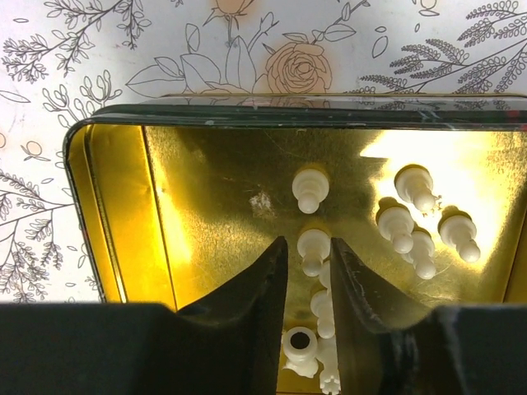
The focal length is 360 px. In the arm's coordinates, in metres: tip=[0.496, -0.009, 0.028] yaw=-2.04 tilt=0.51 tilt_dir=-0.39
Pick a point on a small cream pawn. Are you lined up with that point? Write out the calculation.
Small cream pawn: at (457, 228)
Where the gripper would land: (311, 227)
Gap right in the picture: about 0.064 m
Gap up in the picture: about 0.003 m
Picture right, in the arm's axes = (cos(yaw), sin(yaw)) = (cos(-2.04), sin(-2.04)) = (-0.452, -0.892)
Picture up, in the arm's axes = (-sin(yaw), cos(yaw)) = (0.892, -0.452)
Move = gap right * picture right + gap up * picture up = 0.064 * (-0.452, -0.892) + 0.003 * (0.892, -0.452) = (-0.026, -0.058) m
Target = tip + move = (0.496, -0.009) + (-0.026, -0.058) = (0.470, -0.067) m
Distance to move = sqrt((-0.026)^2 + (-0.058)^2) = 0.064 m
Lined up (within 0.02 m)? 0.064 >= 0.02, so no
